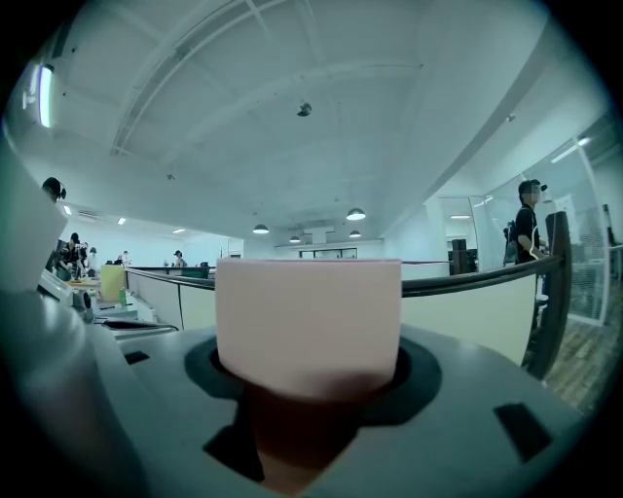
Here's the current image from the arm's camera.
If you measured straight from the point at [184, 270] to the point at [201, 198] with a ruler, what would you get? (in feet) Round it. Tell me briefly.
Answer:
About 7 feet.
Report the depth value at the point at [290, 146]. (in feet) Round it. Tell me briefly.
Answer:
About 9 feet from the camera.
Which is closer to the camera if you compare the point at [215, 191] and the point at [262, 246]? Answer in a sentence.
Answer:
The point at [215, 191] is in front.
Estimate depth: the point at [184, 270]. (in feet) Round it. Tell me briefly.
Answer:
Roughly 11 feet.
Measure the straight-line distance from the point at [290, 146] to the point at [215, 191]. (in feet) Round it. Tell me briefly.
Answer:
Approximately 10 feet.
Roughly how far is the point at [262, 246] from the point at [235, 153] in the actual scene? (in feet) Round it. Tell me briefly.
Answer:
Somewhere around 15 feet.
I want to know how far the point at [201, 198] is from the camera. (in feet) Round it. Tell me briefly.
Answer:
Looks like 12 feet.
